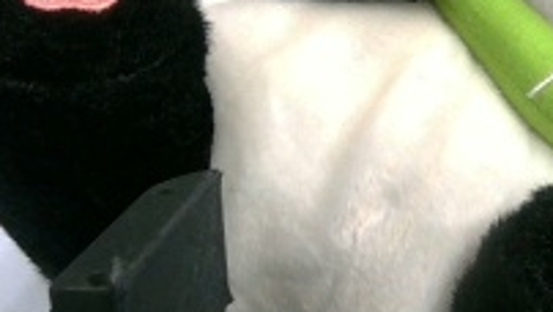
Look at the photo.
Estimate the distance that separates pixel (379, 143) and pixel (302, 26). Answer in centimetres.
about 3.2 cm
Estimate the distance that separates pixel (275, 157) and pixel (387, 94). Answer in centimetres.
about 2.5 cm
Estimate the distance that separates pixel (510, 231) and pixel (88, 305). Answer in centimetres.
about 6.4 cm
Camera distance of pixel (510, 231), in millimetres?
about 93 mm
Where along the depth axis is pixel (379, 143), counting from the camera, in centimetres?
about 10.7 cm
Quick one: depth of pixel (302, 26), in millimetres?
about 123 mm
